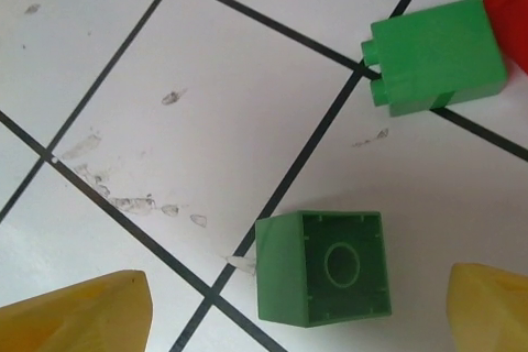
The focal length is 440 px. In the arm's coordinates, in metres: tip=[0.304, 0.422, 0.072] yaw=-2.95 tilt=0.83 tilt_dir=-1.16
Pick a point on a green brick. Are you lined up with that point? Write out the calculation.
Green brick: pixel (323, 266)
Where the gripper would land if lowered straight down: (324, 289)
Offset right in the picture ≈ 0.000 m
Offset up in the picture ≈ 0.006 m
Picture right, in the arm's axes = (cos(yaw), sin(yaw)) = (cos(-2.95), sin(-2.95)) = (-0.982, -0.190)
Picture up, in the arm's axes = (-sin(yaw), cos(yaw)) = (0.190, -0.982)
Move = offset right × picture right + offset up × picture up = 0.000 × (-0.982, -0.190) + 0.006 × (0.190, -0.982) = (0.001, -0.006) m
New position = tip + move = (0.304, 0.422) + (0.001, -0.006) = (0.305, 0.416) m
Length of the move = √(0.001² + (-0.006)²) = 0.006 m
Lined up (within 0.02 m)? 0.006 < 0.02, so yes
